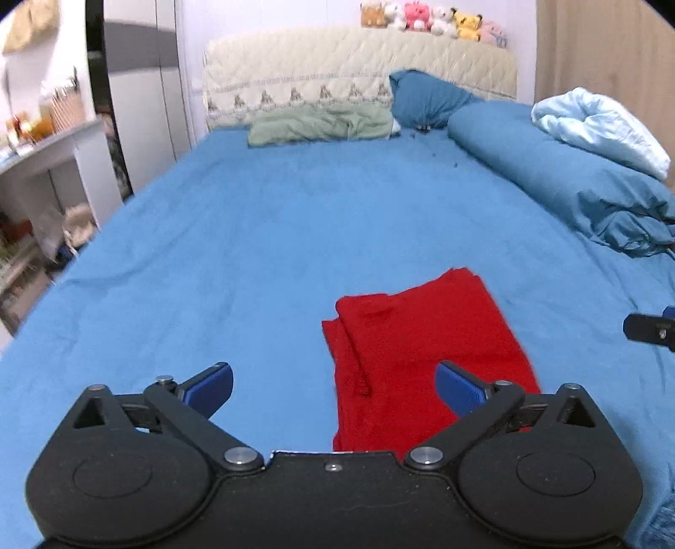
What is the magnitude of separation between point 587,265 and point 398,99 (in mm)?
1331

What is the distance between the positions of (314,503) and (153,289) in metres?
0.503

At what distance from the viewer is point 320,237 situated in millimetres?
551

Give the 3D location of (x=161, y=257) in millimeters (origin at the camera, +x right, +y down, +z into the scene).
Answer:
(-323, -69, 529)

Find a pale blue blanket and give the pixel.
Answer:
(599, 127)

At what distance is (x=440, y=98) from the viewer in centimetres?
128.8

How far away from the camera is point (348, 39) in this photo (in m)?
1.295

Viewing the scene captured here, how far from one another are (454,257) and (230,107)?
5.317 ft

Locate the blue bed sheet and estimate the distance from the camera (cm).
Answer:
(253,254), 51.6 cm

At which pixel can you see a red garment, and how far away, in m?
(418, 351), 0.326 m

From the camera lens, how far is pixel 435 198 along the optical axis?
0.698 m

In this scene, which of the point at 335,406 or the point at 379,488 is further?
the point at 335,406

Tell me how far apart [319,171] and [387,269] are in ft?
1.683

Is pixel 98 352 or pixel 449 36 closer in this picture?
pixel 98 352

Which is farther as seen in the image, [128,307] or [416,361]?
[128,307]

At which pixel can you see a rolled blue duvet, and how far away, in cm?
(561, 178), 55.6 cm

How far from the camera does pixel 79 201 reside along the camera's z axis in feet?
2.717

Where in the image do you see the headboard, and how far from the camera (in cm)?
(359, 63), 136.0 cm

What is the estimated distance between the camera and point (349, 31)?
1.276 meters

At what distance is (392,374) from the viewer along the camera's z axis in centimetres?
30.6

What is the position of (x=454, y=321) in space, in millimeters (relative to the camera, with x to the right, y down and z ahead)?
(145, 32, 353)

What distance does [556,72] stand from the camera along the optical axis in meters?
0.869

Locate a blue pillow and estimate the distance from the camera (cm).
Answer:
[426, 99], 130.4 cm
